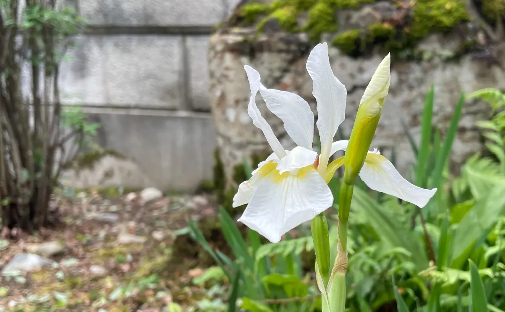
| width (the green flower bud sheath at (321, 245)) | 0.7 cm |
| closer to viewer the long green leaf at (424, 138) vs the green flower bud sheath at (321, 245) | the green flower bud sheath |
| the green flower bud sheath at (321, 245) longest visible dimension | 3.2 cm |
